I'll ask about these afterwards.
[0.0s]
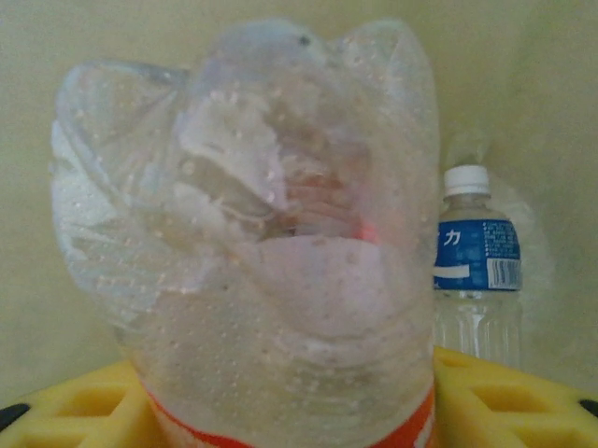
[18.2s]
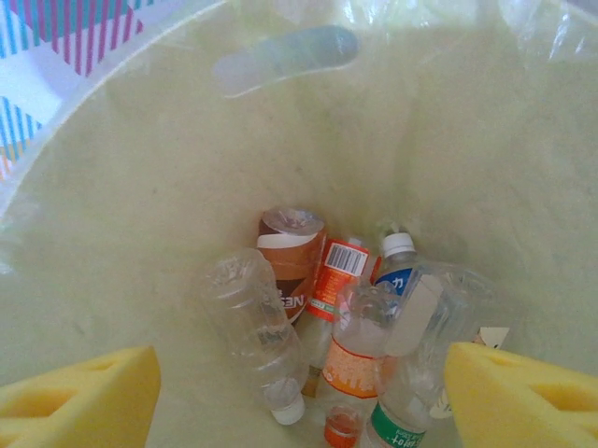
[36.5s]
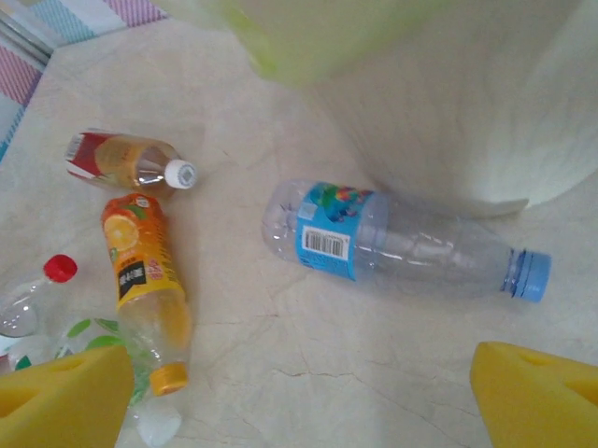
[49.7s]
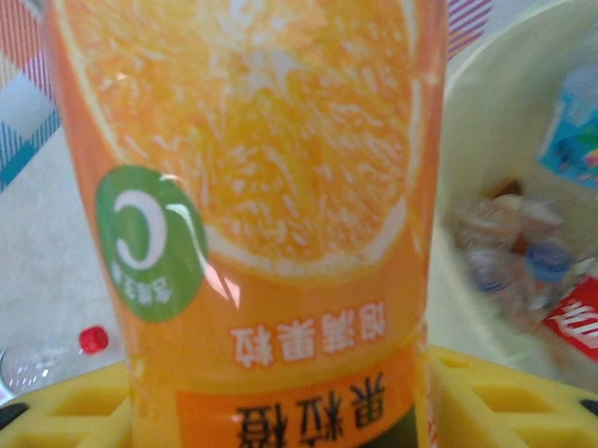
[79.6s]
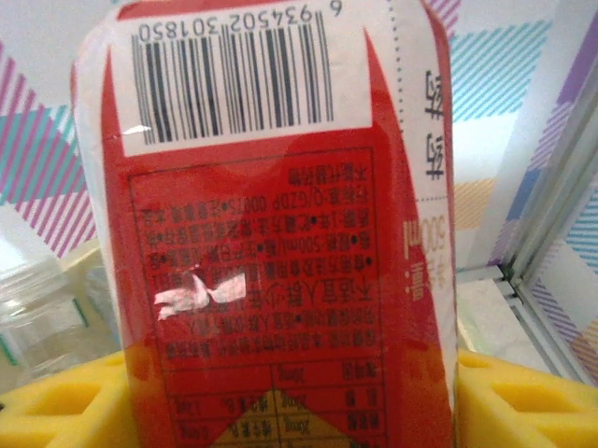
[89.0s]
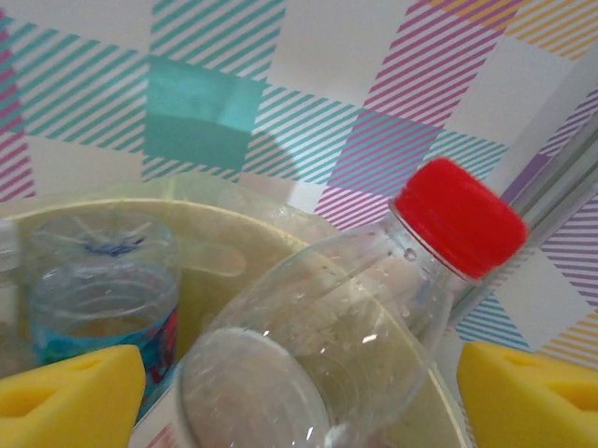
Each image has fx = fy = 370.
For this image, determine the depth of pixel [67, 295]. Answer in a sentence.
Pixel [67, 295] has a depth from the camera of 6.3 inches.
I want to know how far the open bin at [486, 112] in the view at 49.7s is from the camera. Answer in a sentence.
Measured from the camera, the open bin at [486, 112] in the view at 49.7s is 9.2 inches away.
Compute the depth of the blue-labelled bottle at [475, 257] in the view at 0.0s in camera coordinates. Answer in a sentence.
The blue-labelled bottle at [475, 257] in the view at 0.0s is at a depth of 9.2 inches.
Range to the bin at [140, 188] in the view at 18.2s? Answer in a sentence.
The range from the camera to the bin at [140, 188] in the view at 18.2s is 8.8 inches.
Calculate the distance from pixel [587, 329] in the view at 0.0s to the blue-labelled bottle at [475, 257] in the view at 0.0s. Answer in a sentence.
Going straight from pixel [587, 329] in the view at 0.0s to the blue-labelled bottle at [475, 257] in the view at 0.0s covers 4.6 inches.
